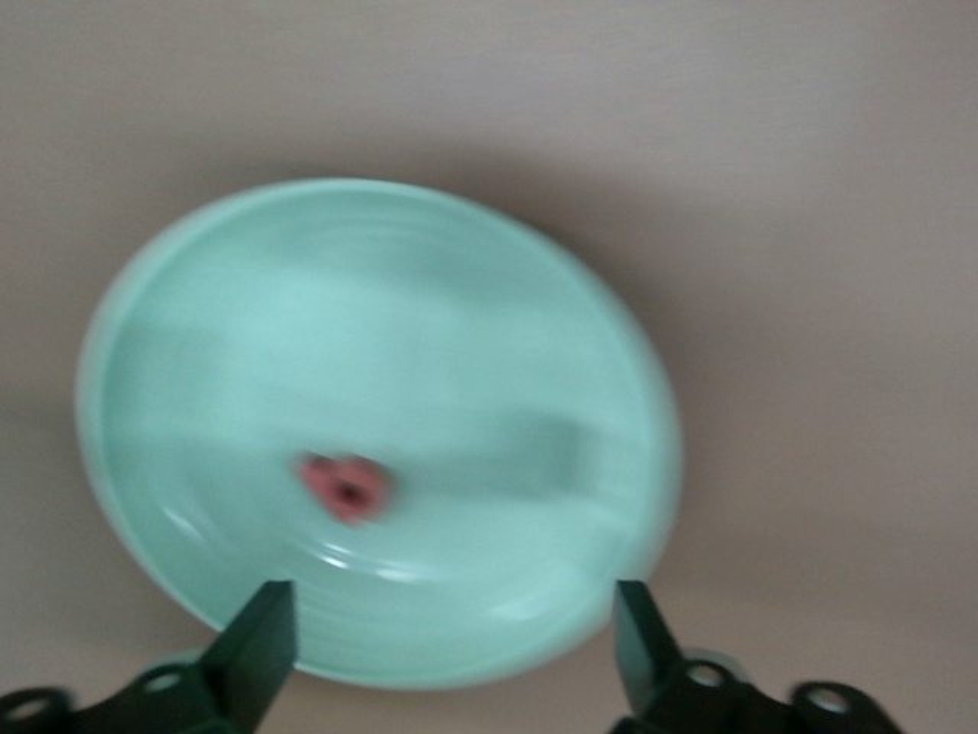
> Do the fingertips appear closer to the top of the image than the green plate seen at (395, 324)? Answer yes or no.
No
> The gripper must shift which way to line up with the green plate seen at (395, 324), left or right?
Left
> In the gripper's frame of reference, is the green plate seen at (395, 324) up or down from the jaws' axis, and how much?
7.5 cm up
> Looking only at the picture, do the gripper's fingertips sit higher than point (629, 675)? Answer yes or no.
Yes
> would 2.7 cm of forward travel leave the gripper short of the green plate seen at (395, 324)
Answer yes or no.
Yes
